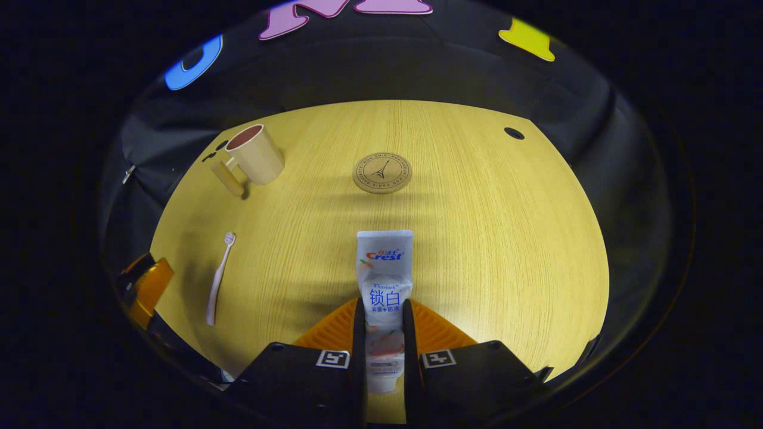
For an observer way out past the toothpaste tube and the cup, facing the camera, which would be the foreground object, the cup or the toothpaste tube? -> the cup
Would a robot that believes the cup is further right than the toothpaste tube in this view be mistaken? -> yes
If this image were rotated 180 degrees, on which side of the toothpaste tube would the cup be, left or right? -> right
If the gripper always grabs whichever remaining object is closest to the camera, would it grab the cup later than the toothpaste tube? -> yes
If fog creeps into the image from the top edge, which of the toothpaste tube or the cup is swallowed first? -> the cup
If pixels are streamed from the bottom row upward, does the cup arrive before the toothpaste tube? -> no
